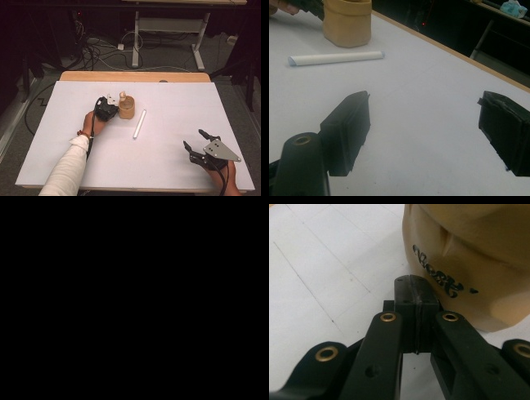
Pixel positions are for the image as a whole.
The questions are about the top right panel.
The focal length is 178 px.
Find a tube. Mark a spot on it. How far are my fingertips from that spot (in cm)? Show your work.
Where the fingertips would meet: at (424, 108), depth ≈ 11.2 cm
Tube: at (336, 59), depth ≈ 26.4 cm
Forward = object depth − fingertip depth = 26.4 − 11.2 = 15.2 cm
Right of the fingertips ≈ -12.0 cm
Down from the fingertips ≈ -6.4 cm
Total distance = √(forward² + right² + down²) = √(15.2² + (-12.0)² + (-6.4)²) = 20.4 cm
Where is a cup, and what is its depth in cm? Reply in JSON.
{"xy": [346, 23], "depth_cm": 27.4}
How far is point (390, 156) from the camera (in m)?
0.172
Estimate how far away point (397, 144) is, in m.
0.185
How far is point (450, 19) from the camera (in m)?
1.692
